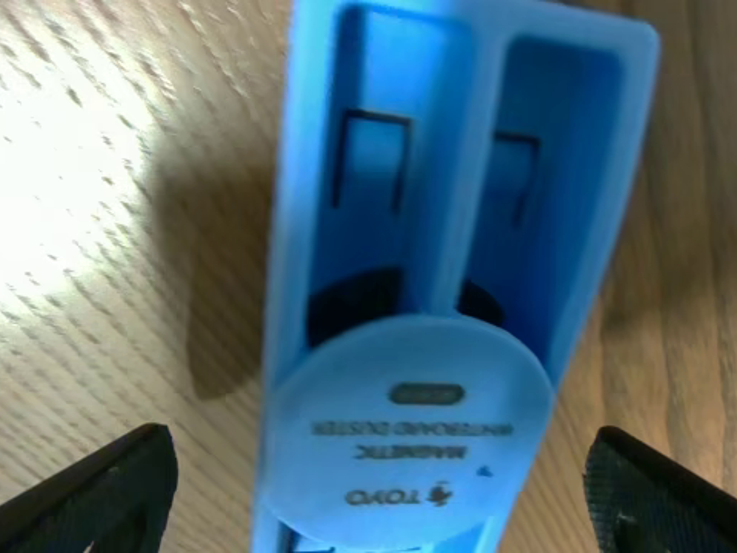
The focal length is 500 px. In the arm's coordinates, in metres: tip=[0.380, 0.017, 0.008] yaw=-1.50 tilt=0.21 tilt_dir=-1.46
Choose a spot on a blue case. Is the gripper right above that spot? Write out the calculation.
Blue case: at (467, 102)
Going straight down, the gripper lands at: (371, 453)
Error right in the image ≈ 0.012 m
Error up in the image ≈ 0.063 m
Image right, in the arm's axes = (cos(yaw), sin(yaw)) = (cos(-1.50), sin(-1.50)) = (0.071, -0.997)
Image up, in the arm's axes = (-sin(yaw), cos(yaw)) = (0.997, 0.071)
Move = error right × image right + error up × image up = 0.012 × (0.071, -0.997) + 0.063 × (0.997, 0.071) = (0.064, -0.007) m
Goal = tip + move = (0.380, 0.017) + (0.064, -0.007) = (0.444, 0.010) m
Distance to move = √(0.064² + (-0.007)²) = 0.064 m
Lined up (within 0.02 m)? 0.064 ≥ 0.02, so no
